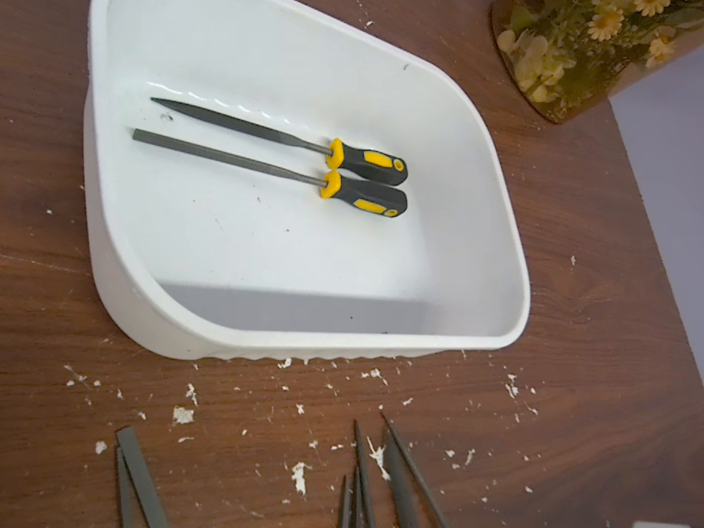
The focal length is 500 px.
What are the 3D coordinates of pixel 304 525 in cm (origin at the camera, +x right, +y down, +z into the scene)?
(-2.4, 12.0, 23.7)

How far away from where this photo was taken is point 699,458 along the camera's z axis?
573 millimetres

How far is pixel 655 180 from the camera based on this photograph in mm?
720

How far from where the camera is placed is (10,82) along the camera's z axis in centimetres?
21.4

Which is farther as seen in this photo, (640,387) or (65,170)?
(640,387)

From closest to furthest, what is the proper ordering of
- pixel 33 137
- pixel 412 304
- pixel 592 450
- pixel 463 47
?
pixel 33 137, pixel 412 304, pixel 592 450, pixel 463 47

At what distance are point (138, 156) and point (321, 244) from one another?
114 millimetres

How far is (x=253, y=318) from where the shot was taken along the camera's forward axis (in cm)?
25.7

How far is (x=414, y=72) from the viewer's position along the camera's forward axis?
1.042ft

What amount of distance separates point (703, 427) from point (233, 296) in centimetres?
57.8

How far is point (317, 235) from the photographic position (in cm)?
30.5

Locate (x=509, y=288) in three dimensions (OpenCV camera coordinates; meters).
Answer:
(0.088, 0.015, 0.315)

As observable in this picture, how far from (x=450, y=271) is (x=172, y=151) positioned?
18.8cm

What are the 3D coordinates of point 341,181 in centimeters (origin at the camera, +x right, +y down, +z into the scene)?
(-0.9, -4.5, 31.4)

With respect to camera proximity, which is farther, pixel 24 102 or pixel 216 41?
pixel 216 41

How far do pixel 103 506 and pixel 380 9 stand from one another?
407 millimetres

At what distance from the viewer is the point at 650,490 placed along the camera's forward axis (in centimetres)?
48.3

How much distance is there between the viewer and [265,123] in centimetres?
30.3

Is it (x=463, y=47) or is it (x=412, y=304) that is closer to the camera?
(x=412, y=304)

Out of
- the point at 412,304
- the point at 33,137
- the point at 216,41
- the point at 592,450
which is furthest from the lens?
the point at 592,450

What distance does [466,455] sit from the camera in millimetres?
334

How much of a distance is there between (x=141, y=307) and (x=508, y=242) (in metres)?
0.227

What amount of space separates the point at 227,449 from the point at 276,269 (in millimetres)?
95
